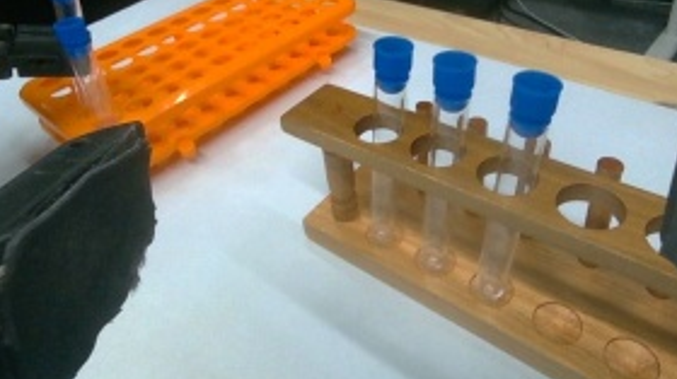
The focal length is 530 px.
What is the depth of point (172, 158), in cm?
36.8
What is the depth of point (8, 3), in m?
1.033
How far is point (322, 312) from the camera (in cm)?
25.6
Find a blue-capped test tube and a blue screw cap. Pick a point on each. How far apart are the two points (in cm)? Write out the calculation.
Blue-capped test tube: pixel (535, 85), depth: about 17.4 cm
Blue screw cap: pixel (392, 47), depth: about 20.7 cm
Gap in the image plane: about 4.8 cm
Depth gap = 20.7 - 17.4 = 3.3 cm
Distance = sqrt(gap in the image plane^2 + depth gap^2) = sqrt(4.8^2 + 3.3^2) = 5.8 cm
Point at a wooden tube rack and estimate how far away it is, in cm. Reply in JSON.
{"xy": [608, 322], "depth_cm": 21.9}
